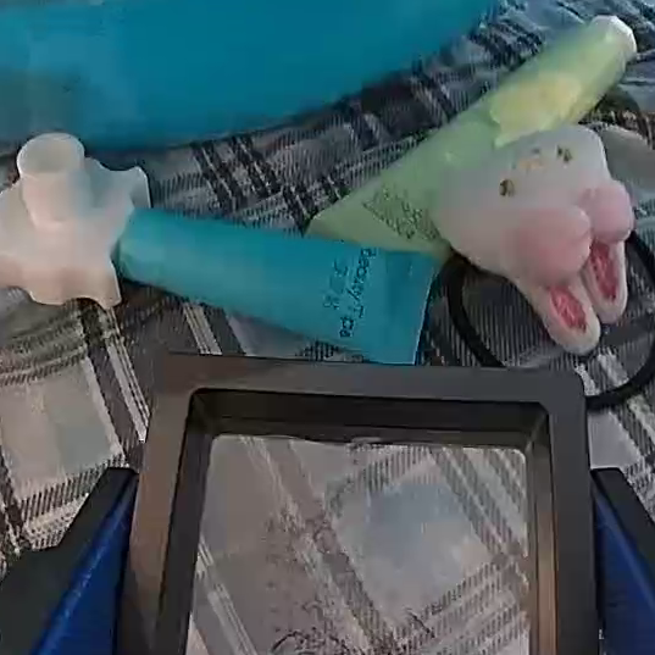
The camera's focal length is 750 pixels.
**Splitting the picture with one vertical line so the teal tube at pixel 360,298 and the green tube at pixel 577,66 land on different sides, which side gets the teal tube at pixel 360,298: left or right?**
left

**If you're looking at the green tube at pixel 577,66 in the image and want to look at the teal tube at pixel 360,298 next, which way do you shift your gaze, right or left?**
left

